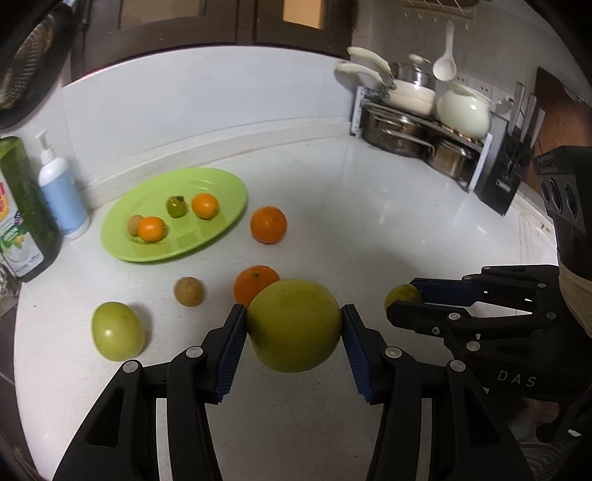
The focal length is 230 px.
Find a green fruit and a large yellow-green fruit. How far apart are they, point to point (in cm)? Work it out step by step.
Green fruit: pixel (118, 333), depth ≈ 12.3 cm
Large yellow-green fruit: pixel (295, 318), depth ≈ 9.6 cm
Offset across the image ≈ 13.4 cm
Depth offset = 12.3 - 9.6 = 2.7 cm
Total distance = √(offset across the image² + depth offset²) = √(13.4² + 2.7²) = 13.7 cm
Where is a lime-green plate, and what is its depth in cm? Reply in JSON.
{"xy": [188, 232], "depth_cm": 25.4}
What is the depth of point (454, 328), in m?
0.087
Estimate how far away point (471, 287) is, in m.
0.119
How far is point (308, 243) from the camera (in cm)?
26.1
